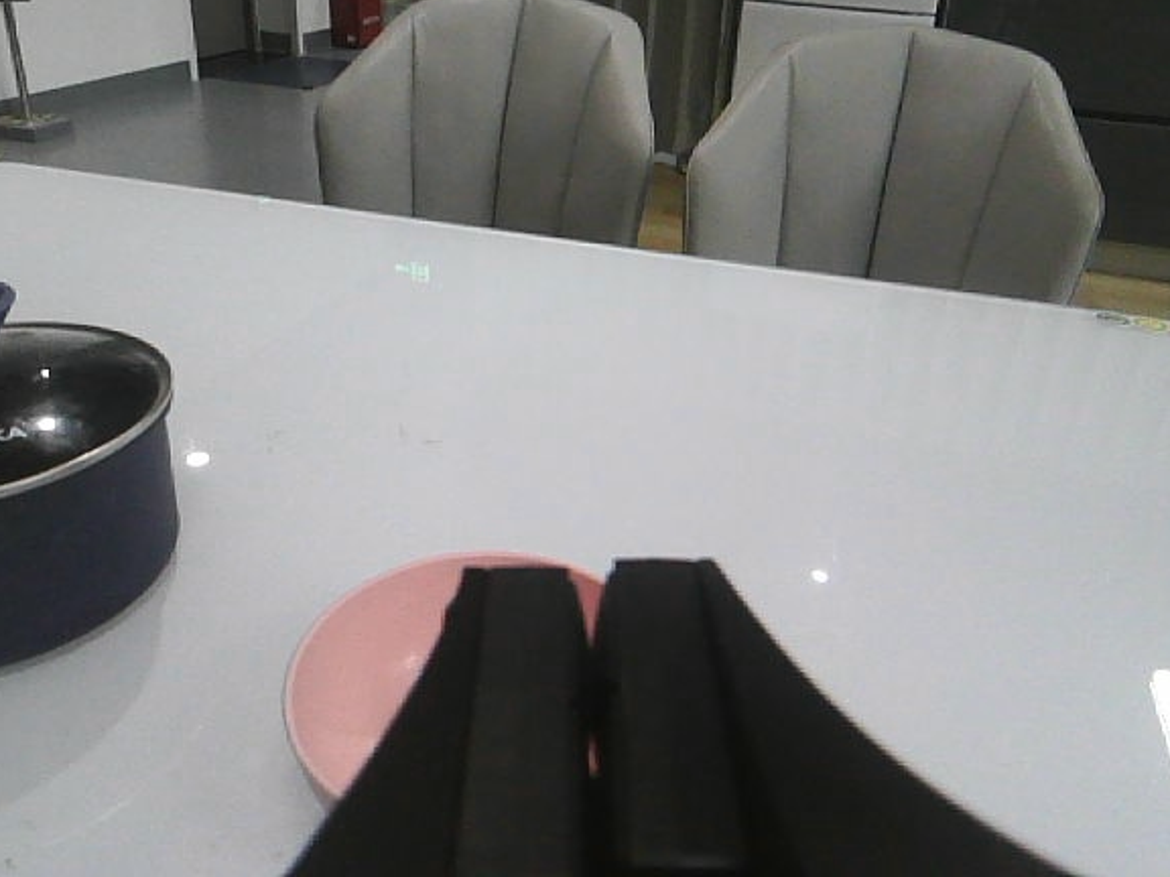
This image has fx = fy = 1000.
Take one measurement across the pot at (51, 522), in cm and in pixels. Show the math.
Real size ≈ 15.2 cm
Opposite edges: (50, 323), (50, 648)
Size in the image = 648 - 323 = 325 px
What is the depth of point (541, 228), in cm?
147.7
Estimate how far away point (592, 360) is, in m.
0.73
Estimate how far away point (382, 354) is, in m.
0.72
